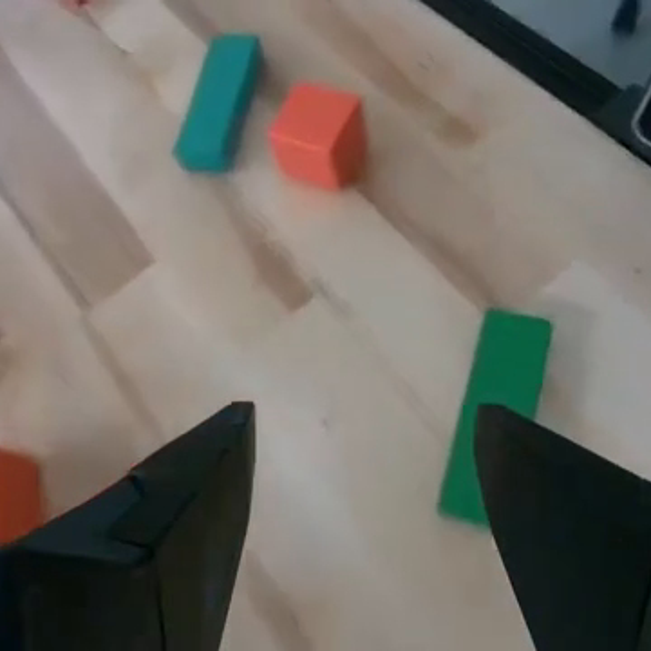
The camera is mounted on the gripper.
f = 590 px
the orange block located at (x=320, y=125) observed depth (cm) = 23.7
the long green block located at (x=232, y=66) z-depth (cm) = 28.0
the orange block located at (x=320, y=125) width across (cm) = 4.1
